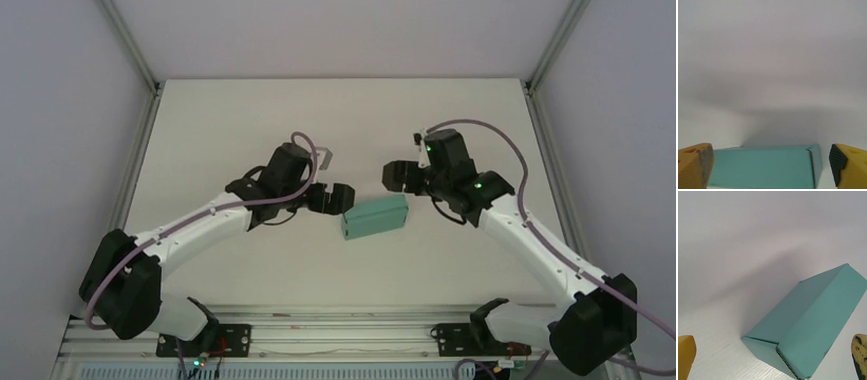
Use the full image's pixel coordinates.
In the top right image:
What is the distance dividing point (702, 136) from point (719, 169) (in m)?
0.176

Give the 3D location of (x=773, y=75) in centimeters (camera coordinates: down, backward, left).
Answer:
(-3.9, -31.7, -0.2)

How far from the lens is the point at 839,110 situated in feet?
0.843

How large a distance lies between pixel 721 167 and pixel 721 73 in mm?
235

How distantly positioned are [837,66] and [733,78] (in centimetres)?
21.8

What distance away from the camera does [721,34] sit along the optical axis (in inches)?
15.78

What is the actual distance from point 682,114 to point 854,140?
0.381 meters

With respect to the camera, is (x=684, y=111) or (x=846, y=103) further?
(x=684, y=111)

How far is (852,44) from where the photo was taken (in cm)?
27.7

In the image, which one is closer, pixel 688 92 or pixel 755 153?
pixel 755 153

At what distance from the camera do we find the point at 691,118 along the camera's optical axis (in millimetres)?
366

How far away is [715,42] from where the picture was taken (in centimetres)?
40.1

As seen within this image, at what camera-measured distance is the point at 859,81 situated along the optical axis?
0.257 m

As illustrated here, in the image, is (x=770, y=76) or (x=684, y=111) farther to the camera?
(x=684, y=111)

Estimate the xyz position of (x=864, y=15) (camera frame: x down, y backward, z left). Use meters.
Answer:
(-0.145, -0.282, -0.168)

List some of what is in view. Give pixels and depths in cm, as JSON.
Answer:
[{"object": "paper box", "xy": [765, 165], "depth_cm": 17.1}]

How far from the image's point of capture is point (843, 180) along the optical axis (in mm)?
78

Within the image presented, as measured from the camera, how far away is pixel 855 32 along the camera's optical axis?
0.279 metres
